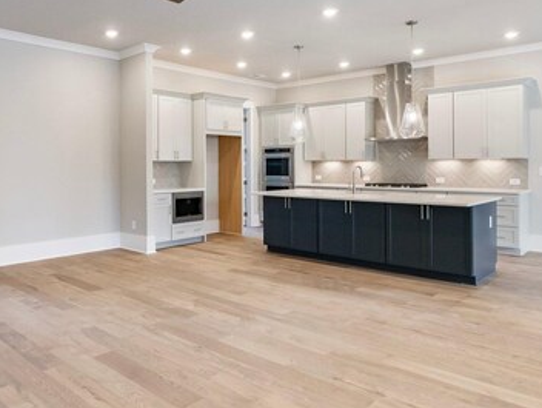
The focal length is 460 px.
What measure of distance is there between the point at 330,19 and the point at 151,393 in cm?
460

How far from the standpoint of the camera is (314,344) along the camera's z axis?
3581mm

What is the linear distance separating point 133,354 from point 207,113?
522 centimetres

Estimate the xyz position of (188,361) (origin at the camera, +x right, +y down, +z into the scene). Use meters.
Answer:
(-0.57, 1.04, 3.16)

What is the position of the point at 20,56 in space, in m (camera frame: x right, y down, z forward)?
(-3.32, -1.96, 5.57)

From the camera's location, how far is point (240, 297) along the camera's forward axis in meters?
4.64

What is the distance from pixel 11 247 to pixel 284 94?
6399 mm

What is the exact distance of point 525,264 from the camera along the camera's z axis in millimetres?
6655

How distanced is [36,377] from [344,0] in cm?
449

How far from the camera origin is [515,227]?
7250 mm

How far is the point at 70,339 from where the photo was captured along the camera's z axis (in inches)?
133

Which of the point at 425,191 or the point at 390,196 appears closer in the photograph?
the point at 390,196

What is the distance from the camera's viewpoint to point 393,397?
9.45 feet

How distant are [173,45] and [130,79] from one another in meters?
0.85

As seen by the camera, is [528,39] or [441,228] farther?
[528,39]

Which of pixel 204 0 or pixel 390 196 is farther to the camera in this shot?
pixel 390 196

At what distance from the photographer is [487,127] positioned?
7429mm

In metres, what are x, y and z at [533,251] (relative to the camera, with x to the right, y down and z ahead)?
(3.72, 0.65, 7.57)

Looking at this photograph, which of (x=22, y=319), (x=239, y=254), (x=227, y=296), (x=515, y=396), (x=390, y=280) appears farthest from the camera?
(x=239, y=254)

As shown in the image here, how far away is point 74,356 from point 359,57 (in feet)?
21.0

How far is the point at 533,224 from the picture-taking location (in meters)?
7.60

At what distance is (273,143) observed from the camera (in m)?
9.34

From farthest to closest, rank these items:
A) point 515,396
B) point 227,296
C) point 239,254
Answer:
1. point 239,254
2. point 227,296
3. point 515,396
